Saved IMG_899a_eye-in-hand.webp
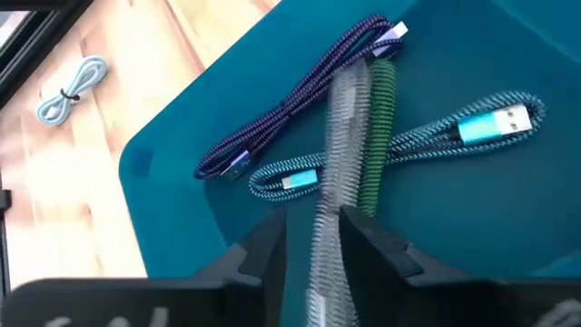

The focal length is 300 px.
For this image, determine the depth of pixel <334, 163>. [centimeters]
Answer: about 17.0cm
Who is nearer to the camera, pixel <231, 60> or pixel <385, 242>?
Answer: pixel <385, 242>
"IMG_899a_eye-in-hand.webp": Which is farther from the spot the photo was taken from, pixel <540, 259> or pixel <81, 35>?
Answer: pixel <81, 35>
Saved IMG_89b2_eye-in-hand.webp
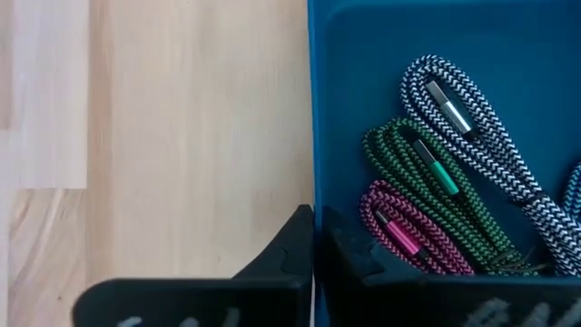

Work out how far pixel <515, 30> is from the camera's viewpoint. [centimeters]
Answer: about 13.8cm
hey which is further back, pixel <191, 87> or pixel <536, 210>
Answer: pixel <191, 87>
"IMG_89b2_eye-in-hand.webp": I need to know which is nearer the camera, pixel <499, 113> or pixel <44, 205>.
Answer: pixel <499, 113>
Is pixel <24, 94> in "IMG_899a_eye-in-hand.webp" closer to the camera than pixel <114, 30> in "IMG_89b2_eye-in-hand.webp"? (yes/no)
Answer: no
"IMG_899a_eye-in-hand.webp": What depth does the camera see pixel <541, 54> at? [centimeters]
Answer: about 15.9cm
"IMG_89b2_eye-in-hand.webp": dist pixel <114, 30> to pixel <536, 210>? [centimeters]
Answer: about 22.6cm
